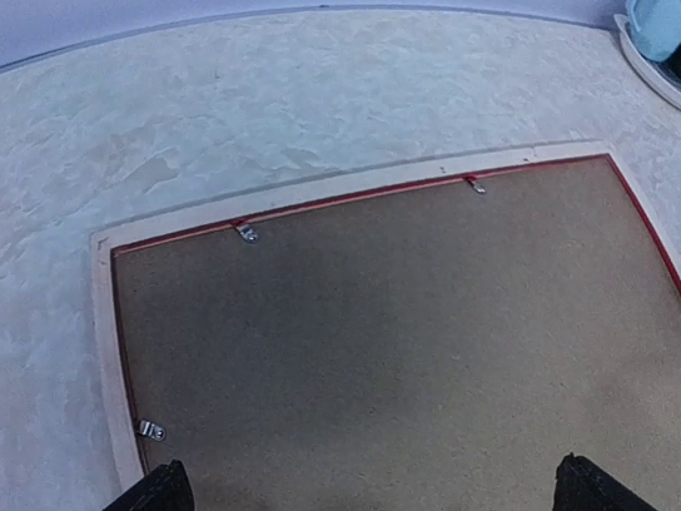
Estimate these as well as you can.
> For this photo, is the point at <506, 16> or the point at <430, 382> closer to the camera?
the point at <430, 382>
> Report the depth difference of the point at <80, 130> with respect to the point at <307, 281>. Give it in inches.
about 1.9 inches
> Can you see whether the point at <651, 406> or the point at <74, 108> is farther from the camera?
the point at <74, 108>
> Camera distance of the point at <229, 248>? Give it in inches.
about 10.8 inches
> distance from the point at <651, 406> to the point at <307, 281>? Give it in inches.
about 10.1 inches
